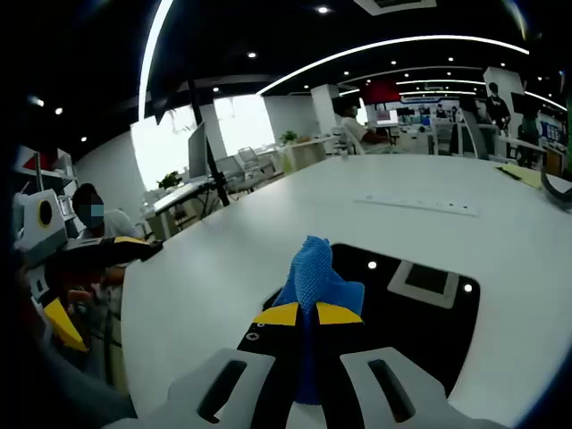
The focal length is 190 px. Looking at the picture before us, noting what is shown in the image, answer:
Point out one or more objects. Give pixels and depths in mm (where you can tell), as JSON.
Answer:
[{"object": "white table", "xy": [222, 259], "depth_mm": 344}, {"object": "dark mirror", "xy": [419, 322]}]

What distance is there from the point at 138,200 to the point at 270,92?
4651mm

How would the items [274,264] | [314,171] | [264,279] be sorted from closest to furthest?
[264,279], [274,264], [314,171]

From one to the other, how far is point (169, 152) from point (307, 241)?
14.824ft

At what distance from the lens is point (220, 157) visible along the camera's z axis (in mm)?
4242

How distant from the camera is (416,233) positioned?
0.864 feet

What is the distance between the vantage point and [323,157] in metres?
4.181

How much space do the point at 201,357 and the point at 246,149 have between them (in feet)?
13.693

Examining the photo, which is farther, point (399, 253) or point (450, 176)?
point (450, 176)

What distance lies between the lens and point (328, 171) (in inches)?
30.97

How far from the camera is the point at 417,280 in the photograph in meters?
0.180

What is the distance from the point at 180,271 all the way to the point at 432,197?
1.918 feet

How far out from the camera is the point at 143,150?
2.891m

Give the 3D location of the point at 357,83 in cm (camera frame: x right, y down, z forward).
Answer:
(214.7, -476.1, 509.9)

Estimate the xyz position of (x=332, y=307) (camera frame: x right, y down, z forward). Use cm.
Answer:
(2.1, 5.1, 10.0)

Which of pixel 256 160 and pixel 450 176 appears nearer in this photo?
pixel 450 176

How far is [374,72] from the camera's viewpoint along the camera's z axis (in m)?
4.104

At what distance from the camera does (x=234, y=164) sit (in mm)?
2967
